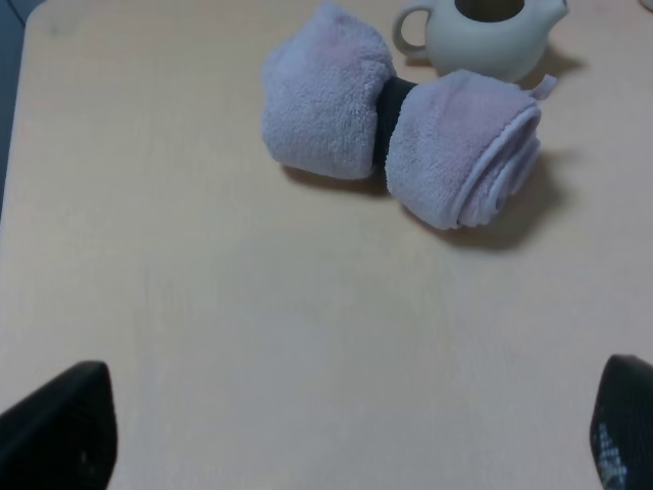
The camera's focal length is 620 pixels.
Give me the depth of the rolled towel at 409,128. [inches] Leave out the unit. 14.9
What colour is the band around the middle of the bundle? The band is black.
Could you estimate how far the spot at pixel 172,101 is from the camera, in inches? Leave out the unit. 19.7
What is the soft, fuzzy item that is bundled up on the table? It is a rolled-up towel.
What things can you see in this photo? I can see a rolled towel held by a band, a small pitcher with a handle and spout, a light tabletop, and dark gripper fingers at the lower edges.
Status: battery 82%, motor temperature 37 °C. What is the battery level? 82%
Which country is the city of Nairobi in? Nairobi is in Kenya.
